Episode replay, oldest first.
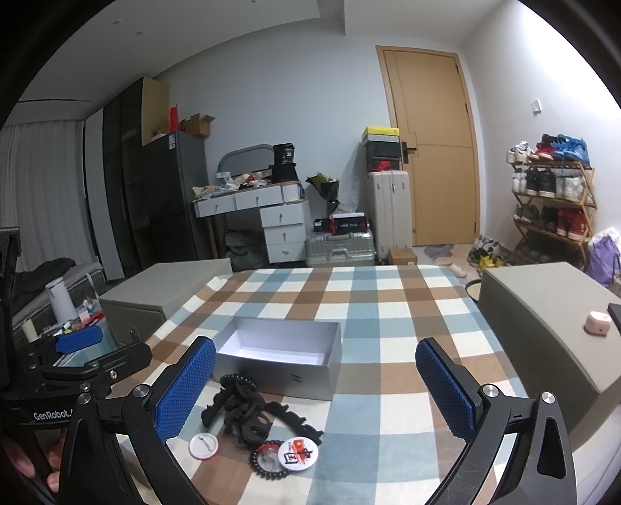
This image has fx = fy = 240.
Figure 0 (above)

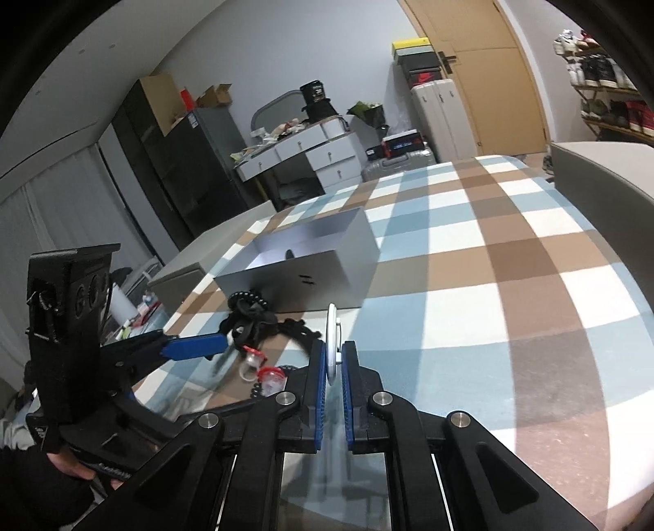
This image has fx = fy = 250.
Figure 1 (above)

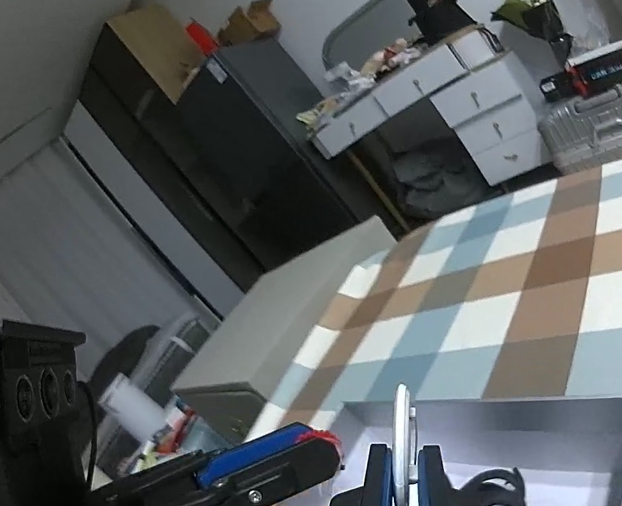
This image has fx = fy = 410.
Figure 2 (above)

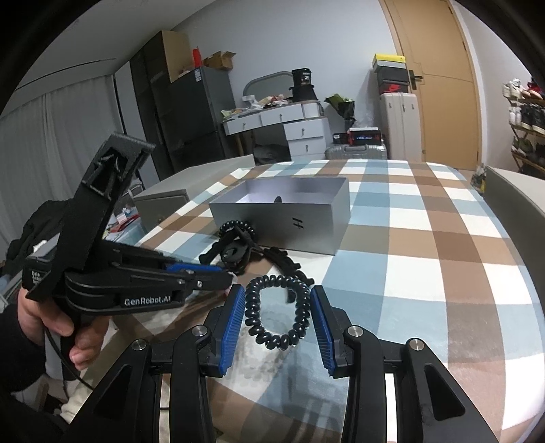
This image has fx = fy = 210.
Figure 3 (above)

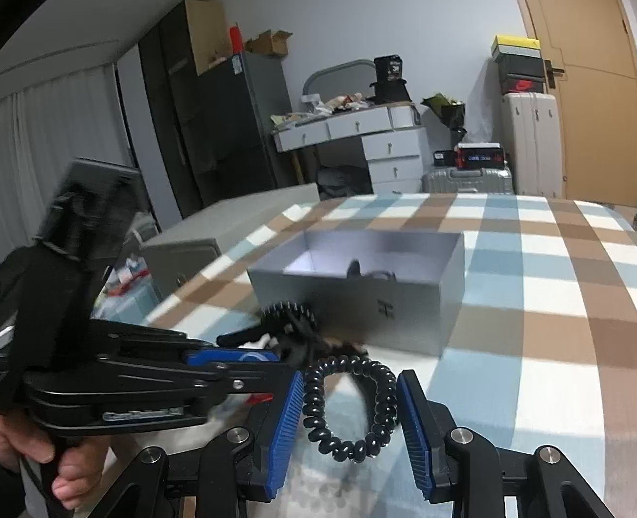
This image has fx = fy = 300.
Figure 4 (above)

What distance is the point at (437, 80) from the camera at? 170.3 cm
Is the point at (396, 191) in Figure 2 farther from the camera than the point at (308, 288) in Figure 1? Yep
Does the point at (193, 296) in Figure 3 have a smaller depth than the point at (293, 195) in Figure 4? Yep
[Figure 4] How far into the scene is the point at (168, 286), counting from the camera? 76.0 cm
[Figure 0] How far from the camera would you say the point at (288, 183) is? 175.1 cm
